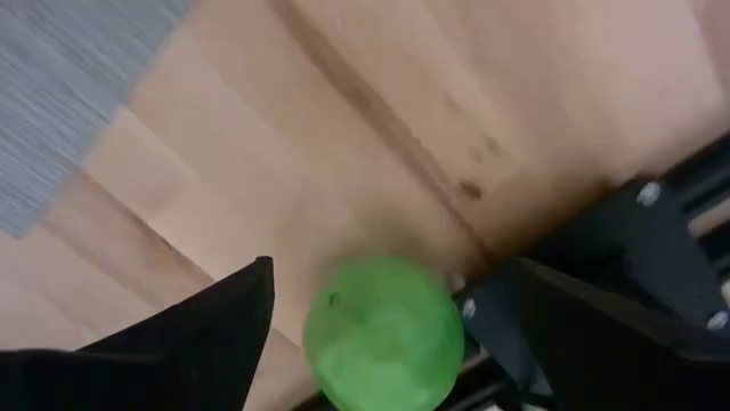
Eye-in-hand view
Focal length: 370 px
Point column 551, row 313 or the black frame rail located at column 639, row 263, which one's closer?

point column 551, row 313

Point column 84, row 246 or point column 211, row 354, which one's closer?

point column 211, row 354

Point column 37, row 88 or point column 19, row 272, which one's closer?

point column 37, row 88

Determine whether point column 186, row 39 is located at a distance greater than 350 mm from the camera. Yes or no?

no

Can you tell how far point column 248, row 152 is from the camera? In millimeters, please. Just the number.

190

